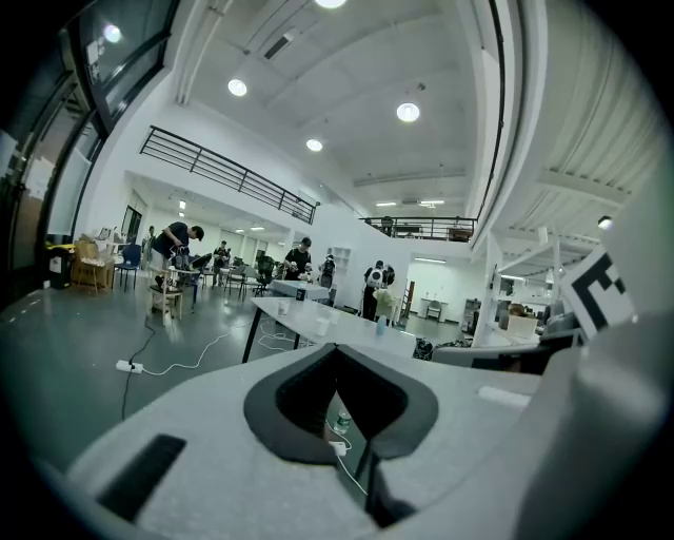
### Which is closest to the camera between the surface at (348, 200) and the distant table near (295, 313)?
The distant table near (295, 313), it seems.

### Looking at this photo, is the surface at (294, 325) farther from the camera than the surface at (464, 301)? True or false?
false

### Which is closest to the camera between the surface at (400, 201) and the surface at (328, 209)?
That would be the surface at (328, 209).

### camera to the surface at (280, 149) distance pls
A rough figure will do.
Looks like 4.8 m.

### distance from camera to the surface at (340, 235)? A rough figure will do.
Looks like 5.4 m.

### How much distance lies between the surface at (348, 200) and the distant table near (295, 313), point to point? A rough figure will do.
They're about 8.2 m apart.

